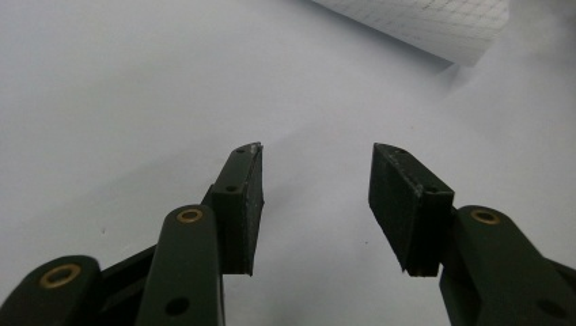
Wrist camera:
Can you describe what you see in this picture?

Two dark gripper fingers are held apart over a plain pale surface, with a white item marked with a faint grid pattern near the top right.

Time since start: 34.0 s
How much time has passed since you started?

34.0 seconds

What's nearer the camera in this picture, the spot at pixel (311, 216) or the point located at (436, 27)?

The spot at pixel (311, 216).

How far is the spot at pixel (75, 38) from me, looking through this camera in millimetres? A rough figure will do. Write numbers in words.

One hundred fifty-four millimetres.

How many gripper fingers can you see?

I can see two gripper fingers.

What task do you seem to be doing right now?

It isn't clear what the task is, as my gripper is open and holding nothing.

